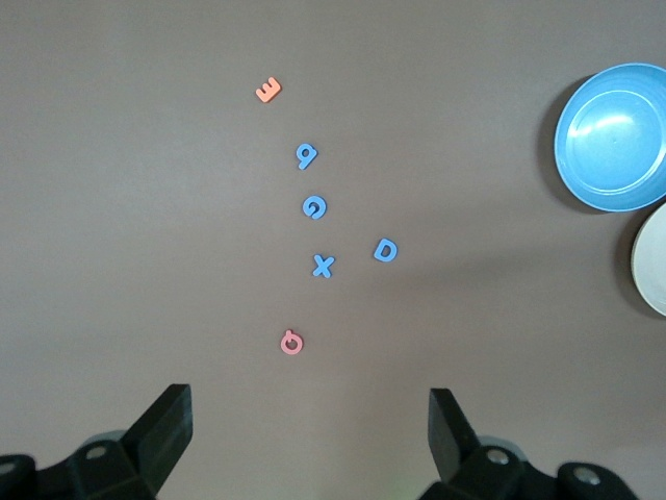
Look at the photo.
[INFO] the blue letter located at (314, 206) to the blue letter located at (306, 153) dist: 8 cm
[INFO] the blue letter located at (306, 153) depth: 58 cm
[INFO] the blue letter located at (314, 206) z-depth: 58 cm
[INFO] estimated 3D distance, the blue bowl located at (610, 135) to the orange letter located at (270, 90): 49 cm
